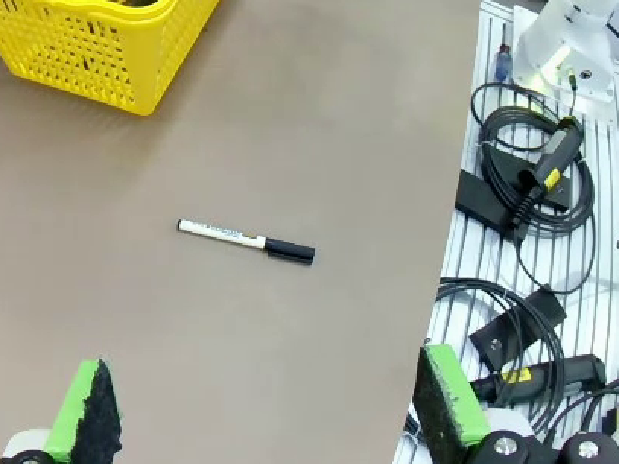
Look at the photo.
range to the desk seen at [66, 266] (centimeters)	49.1
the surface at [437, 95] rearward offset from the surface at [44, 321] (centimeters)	21.3
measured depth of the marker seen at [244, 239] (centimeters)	53.3
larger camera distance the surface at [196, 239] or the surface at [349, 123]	surface at [349, 123]
